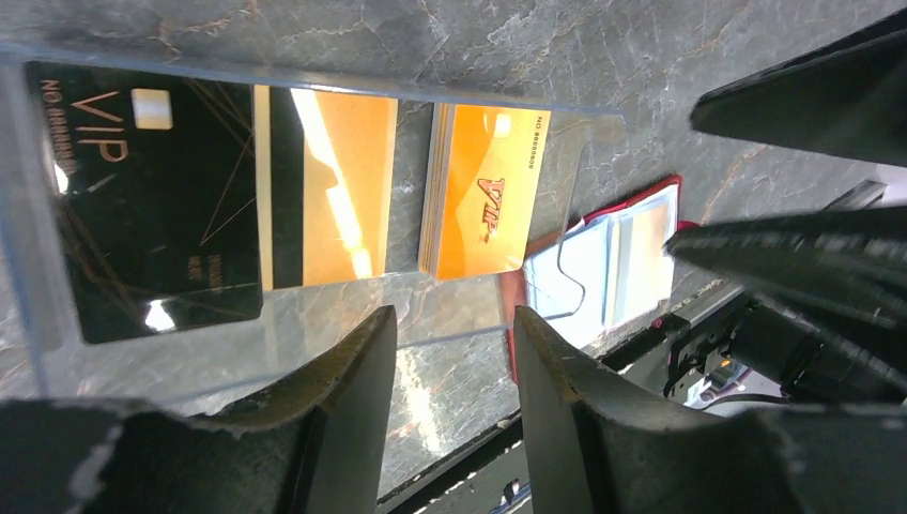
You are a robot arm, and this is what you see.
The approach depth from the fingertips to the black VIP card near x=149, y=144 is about three centimetres.
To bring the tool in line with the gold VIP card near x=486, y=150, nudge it right.
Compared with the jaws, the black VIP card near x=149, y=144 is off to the left.
